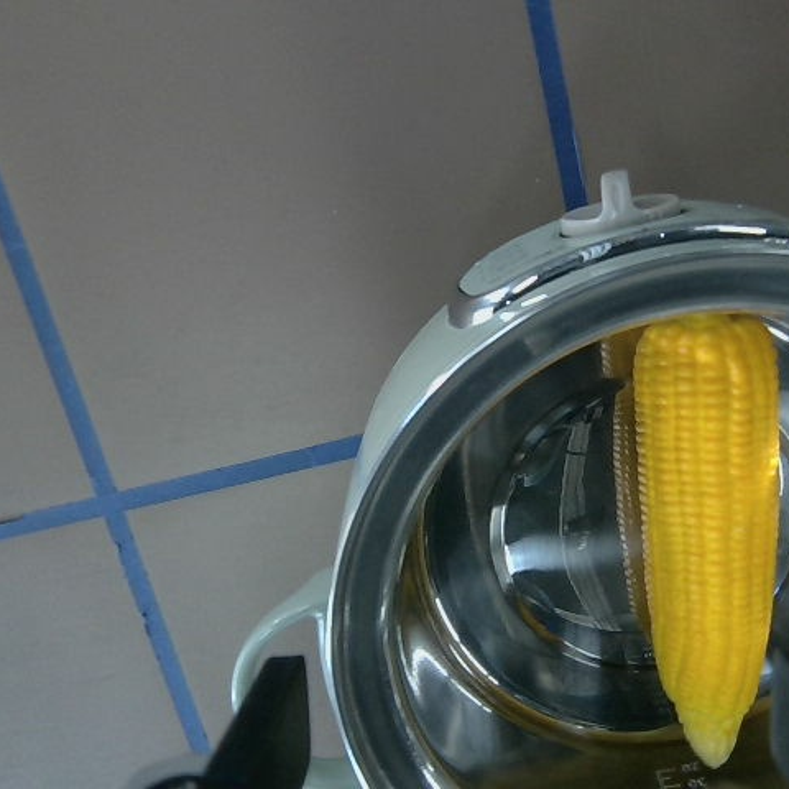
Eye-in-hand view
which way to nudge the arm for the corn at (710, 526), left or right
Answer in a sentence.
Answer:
The corn at (710, 526) is positioned to the gripper's right.
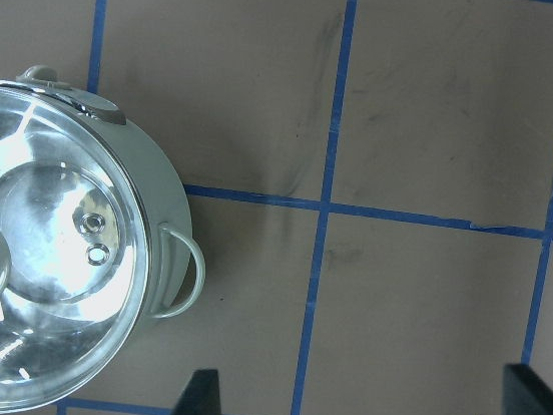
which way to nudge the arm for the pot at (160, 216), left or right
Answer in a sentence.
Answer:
The pot at (160, 216) is positioned to the gripper's left.
